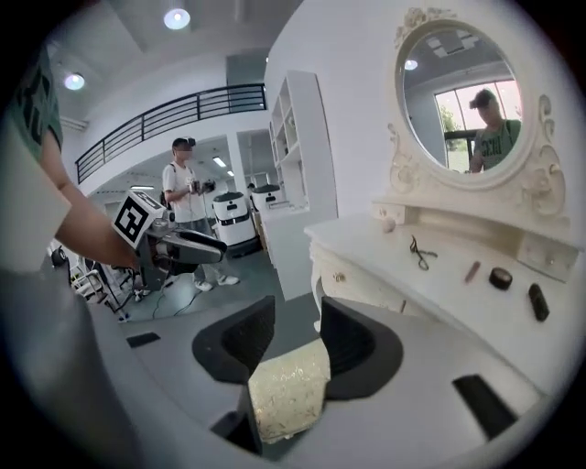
Q1. From this vantage point, how far off is the surface at (243, 221)? Round it.
A1. 2.3 m

Q2. From where this photo was taken, how far away is the surface at (388, 131)? Round it.
A2. 0.5 m

Q3. camera to the surface at (282, 221) distance pls
Round it.
A3. 1.0 m

